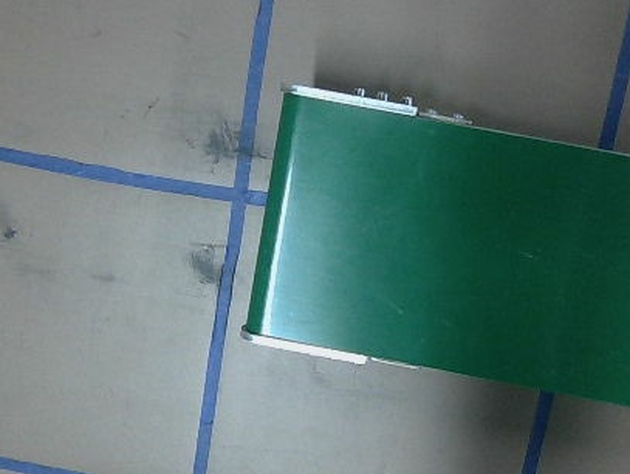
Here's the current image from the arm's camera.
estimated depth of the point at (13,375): 21.5 inches
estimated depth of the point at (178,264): 20.4 inches
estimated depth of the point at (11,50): 20.0 inches
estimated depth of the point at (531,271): 16.5 inches
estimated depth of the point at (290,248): 17.1 inches
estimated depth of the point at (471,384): 20.0 inches
